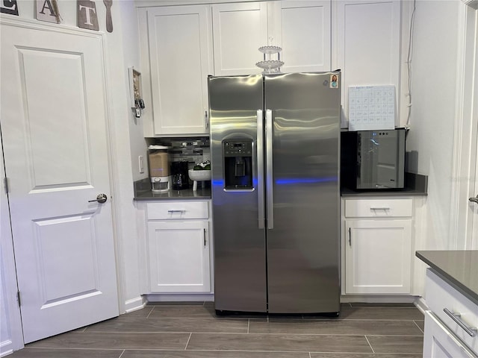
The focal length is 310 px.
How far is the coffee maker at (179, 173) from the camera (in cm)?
276.2
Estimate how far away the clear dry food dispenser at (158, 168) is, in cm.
261.3
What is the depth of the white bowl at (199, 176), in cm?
260.9
